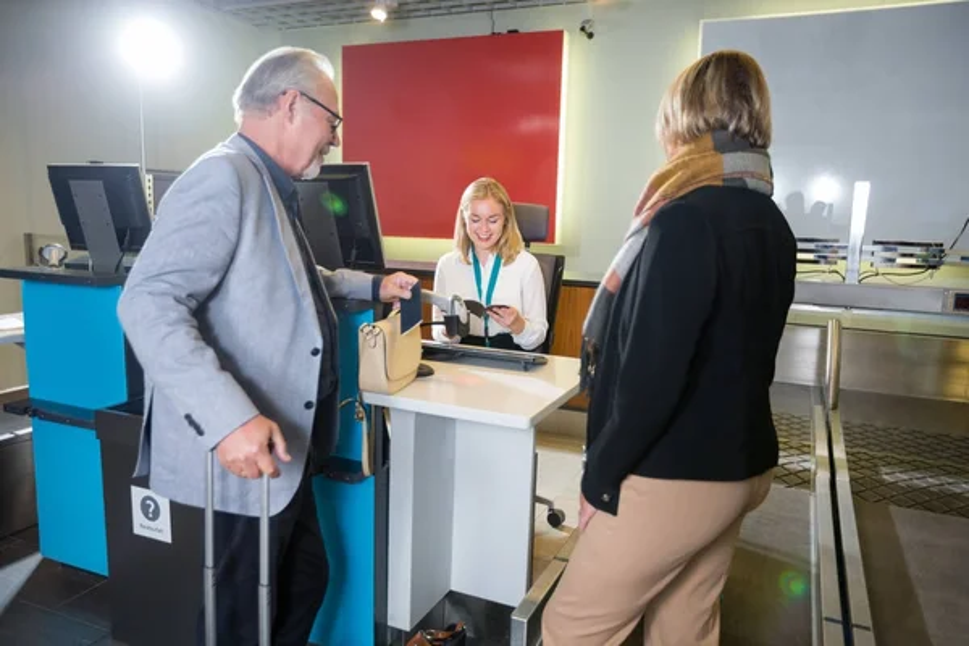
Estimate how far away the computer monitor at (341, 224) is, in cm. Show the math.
Edges: (332, 163), (348, 268)
Physical span ≈ 32.6 cm
Span in the image = √((348 - 332)² + (268 - 163)²) = 106 px
Focal length ≈ 710 px
Depth = focal length × physical span / span in the image = 710 × 32.6 / 106 = 218.4 cm
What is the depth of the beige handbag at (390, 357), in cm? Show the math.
Edges: (394, 309), (394, 393)
Physical span ≈ 20.7 cm
Span in the image = 393 - 309 = 84 px
Depth = focal length × physical span / span in the image = 710 × 20.7 / 84 = 175.0 cm
